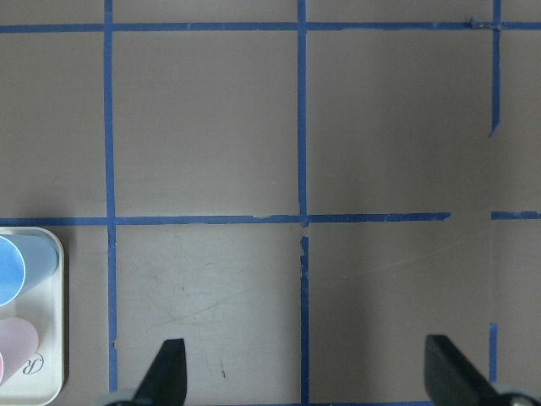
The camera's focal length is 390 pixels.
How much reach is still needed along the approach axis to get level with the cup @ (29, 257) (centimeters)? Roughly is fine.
25 cm along the approach axis.
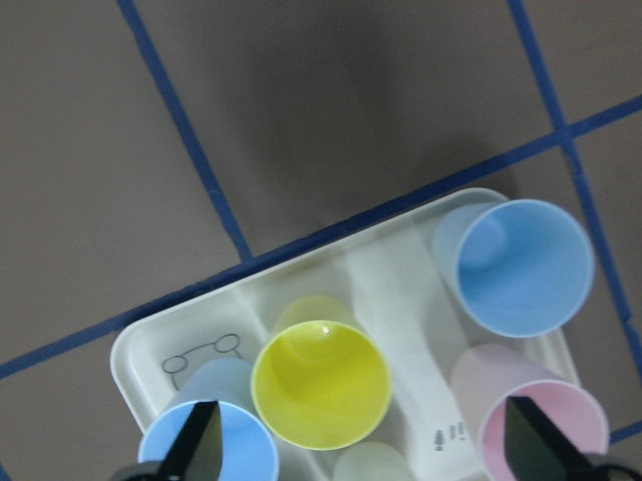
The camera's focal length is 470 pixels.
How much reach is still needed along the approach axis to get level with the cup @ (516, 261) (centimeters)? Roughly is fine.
13 cm along the approach axis.
